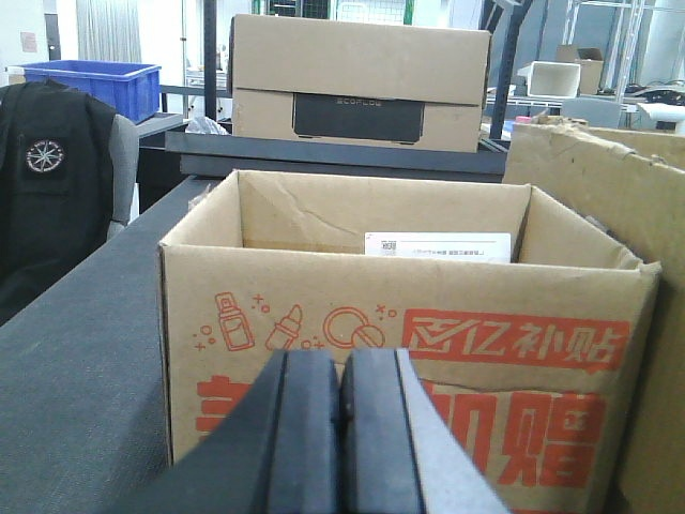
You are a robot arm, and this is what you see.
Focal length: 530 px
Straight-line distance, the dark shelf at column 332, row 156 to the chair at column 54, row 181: 0.59 m.
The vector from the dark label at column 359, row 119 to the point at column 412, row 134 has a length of 0.11 m.
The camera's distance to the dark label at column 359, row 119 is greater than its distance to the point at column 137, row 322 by 0.50 m.
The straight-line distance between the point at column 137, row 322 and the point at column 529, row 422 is 0.36 m.
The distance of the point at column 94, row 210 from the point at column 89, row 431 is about 0.90 m.
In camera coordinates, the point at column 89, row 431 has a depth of 0.34 m.
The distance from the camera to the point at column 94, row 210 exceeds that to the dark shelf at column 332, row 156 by 0.19 m.
